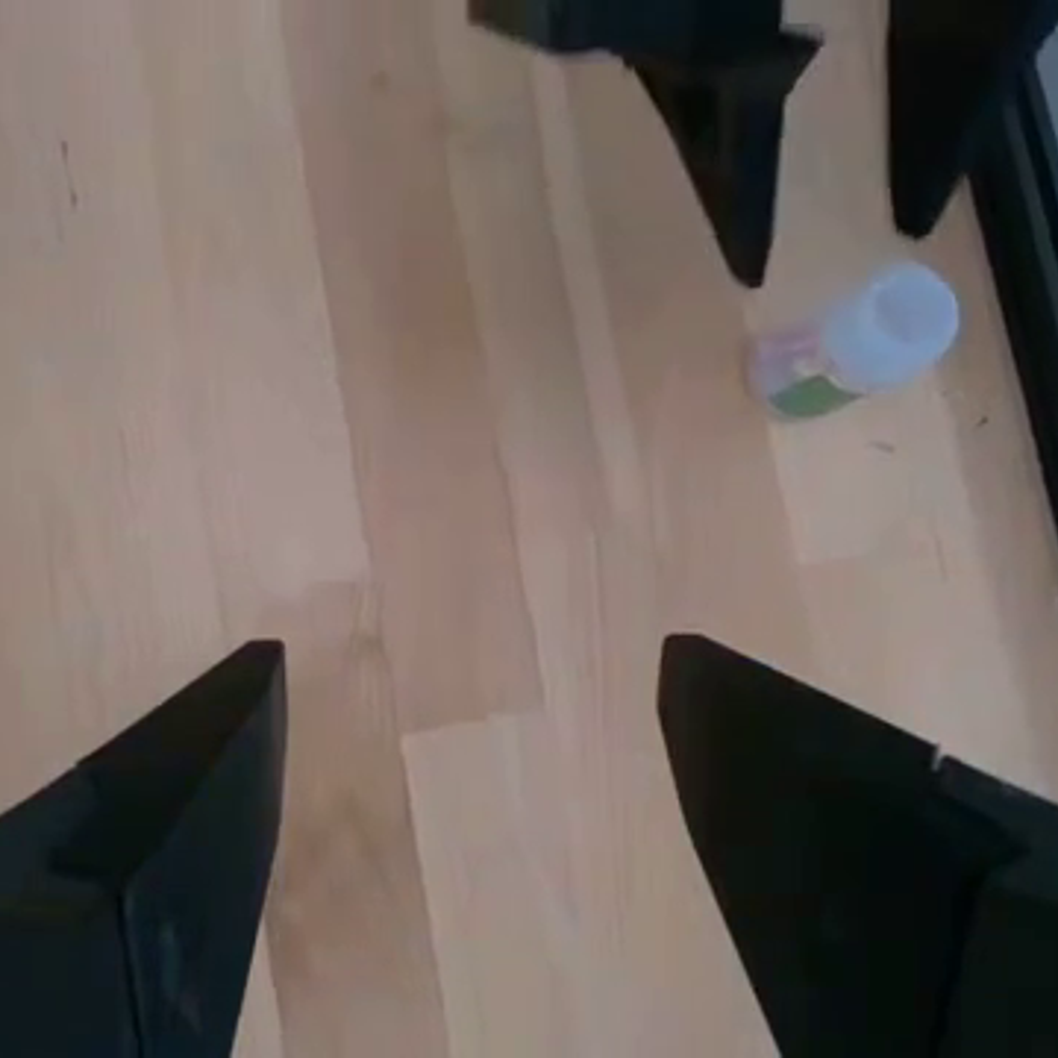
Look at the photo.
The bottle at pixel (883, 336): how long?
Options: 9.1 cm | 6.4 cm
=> 6.4 cm
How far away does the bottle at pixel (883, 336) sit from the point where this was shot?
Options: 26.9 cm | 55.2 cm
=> 26.9 cm
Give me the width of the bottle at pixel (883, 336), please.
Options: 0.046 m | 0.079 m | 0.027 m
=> 0.027 m
